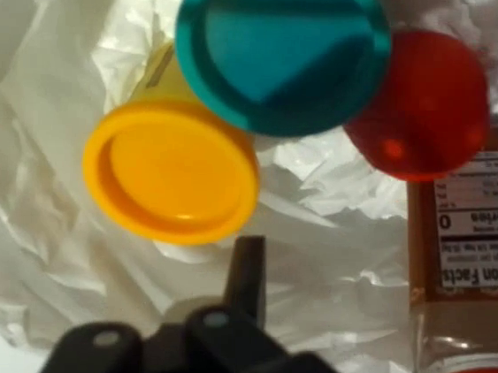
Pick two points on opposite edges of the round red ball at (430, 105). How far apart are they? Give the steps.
Actual size ≈ 4.2 cm
Edges: (393, 176), (463, 43)
Size in the image = sqrt((463 - 393)^2 + (176 - 43)^2) = 150 px
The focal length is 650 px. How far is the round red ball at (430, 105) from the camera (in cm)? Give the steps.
Depth = focal length * actual size / size in the image = 650 * 4.2 / 150 = 18.2 cm
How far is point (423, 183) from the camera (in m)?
0.199
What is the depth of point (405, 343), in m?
0.215
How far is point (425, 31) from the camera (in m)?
0.187
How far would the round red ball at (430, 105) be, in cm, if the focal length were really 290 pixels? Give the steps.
Depth = focal length * actual size / size in the image = 290 * 4.2 / 150 = 8.1 cm
